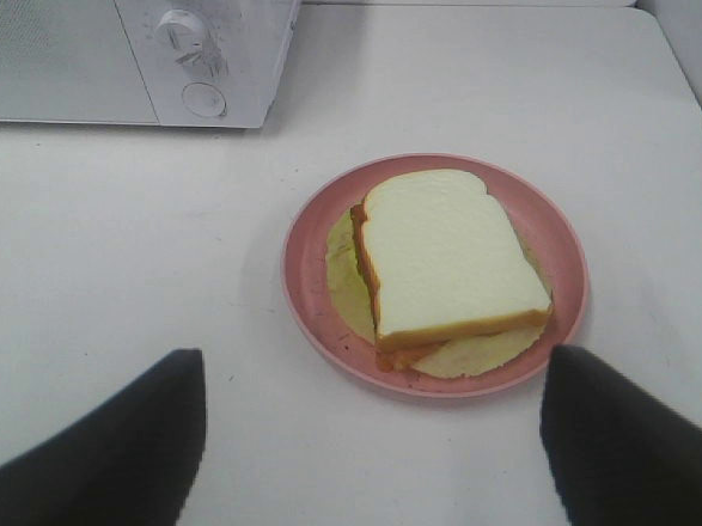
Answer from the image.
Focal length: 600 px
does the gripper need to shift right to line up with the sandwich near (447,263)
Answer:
yes
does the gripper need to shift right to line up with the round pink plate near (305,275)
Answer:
no
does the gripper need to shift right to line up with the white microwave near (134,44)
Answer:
no
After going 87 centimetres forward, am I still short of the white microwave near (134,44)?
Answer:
no
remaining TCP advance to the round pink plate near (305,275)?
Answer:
28.9 centimetres more.
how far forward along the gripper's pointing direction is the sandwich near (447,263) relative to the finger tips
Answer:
I'd say 24.8 centimetres.
